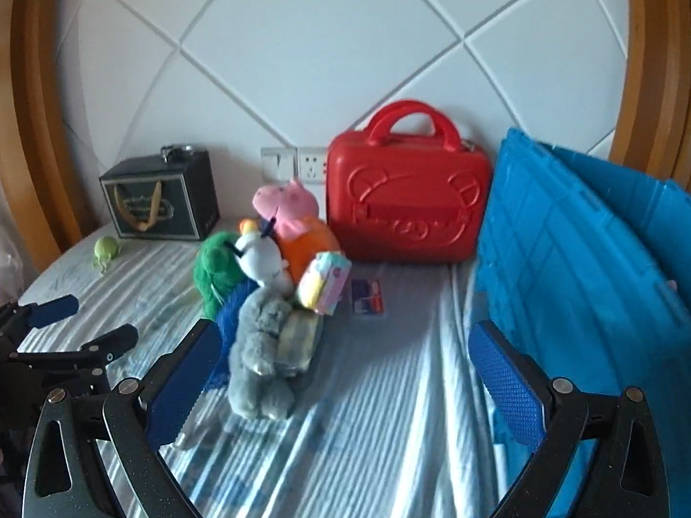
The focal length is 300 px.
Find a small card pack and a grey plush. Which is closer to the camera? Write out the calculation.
Small card pack: at (368, 296), depth: about 46.5 cm
Grey plush: at (259, 354), depth: about 33.1 cm
Depths: 33.1 < 46.5
Closer: grey plush
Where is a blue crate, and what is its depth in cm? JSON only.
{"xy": [569, 271], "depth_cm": 17.8}
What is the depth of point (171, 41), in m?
0.470
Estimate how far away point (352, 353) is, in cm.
40.9
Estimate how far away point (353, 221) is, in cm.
51.1
